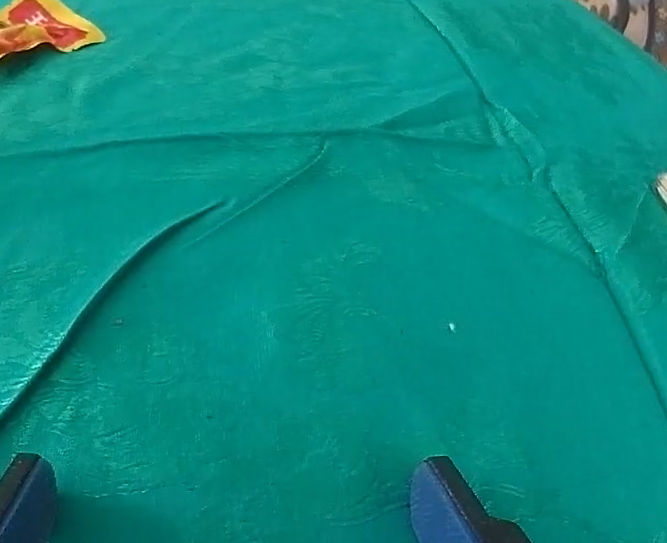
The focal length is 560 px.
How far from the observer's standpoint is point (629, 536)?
0.12 metres

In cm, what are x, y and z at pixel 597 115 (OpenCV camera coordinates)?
(14.4, -8.4, 27.0)

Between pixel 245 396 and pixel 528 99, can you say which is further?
pixel 528 99

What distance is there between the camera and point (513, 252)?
18.0 centimetres

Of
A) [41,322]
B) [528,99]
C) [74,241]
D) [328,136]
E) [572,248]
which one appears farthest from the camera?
[528,99]

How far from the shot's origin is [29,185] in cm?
17.6

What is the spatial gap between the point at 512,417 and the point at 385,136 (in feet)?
0.40

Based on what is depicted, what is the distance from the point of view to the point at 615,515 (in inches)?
4.74

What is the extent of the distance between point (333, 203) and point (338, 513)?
10.2 centimetres

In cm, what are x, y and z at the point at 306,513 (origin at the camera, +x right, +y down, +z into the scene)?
(-0.4, 5.1, 11.3)

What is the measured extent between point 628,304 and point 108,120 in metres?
0.21

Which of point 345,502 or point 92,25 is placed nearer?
point 345,502

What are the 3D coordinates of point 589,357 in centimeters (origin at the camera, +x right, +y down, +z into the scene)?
(7.7, 2.4, 15.4)

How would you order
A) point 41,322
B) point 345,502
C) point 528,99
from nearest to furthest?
point 345,502, point 41,322, point 528,99

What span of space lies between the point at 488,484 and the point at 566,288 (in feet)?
0.25

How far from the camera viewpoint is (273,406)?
13.0 centimetres

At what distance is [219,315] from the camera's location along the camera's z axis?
14.6 cm

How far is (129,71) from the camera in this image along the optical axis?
24.1cm

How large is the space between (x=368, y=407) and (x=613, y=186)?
0.527 feet

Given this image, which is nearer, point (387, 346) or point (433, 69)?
point (387, 346)

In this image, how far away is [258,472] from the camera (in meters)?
0.12

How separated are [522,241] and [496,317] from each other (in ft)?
0.13

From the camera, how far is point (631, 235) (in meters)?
0.20
